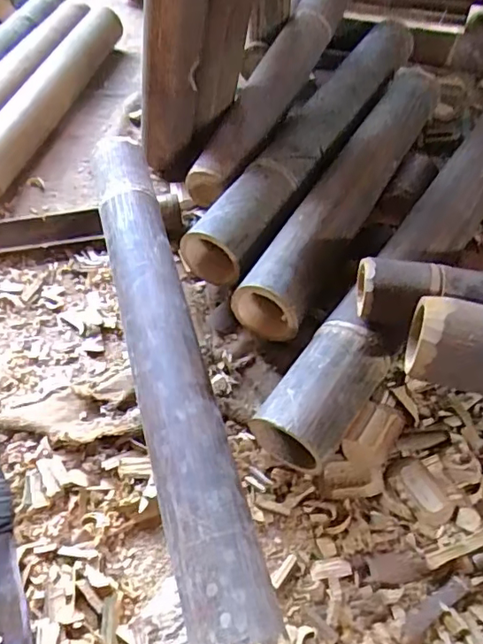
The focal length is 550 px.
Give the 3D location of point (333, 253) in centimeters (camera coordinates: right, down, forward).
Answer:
(10.4, -7.7, 61.9)

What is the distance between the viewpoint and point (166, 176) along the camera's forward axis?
0.812 m

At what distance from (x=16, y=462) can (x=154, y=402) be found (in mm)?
184

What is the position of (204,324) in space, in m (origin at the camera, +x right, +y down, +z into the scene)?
(-0.043, 0.003, 0.639)

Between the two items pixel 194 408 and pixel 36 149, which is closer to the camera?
pixel 194 408

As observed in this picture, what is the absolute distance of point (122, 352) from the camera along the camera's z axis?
615mm

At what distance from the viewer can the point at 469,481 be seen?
0.509 metres

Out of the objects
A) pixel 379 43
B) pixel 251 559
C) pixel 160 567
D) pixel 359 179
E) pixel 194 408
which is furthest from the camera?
pixel 379 43

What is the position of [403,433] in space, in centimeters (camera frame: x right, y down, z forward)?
(16.0, 10.9, 54.3)

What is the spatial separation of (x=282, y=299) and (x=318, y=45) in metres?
0.510

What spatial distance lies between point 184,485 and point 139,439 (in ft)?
0.514

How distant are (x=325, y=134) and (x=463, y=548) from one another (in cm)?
51.7

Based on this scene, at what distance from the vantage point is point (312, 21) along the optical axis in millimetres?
841

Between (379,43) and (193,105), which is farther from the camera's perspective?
(379,43)

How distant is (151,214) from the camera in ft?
1.896

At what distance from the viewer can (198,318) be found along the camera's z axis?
646 millimetres

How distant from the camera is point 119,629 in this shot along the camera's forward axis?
1.480 ft

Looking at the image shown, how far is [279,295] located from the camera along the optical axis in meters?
0.555

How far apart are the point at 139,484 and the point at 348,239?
0.357m

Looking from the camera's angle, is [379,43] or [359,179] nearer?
[359,179]

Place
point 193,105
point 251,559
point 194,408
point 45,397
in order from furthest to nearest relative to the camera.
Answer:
point 193,105, point 45,397, point 194,408, point 251,559

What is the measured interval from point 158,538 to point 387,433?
0.778 ft

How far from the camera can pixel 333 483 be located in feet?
1.700
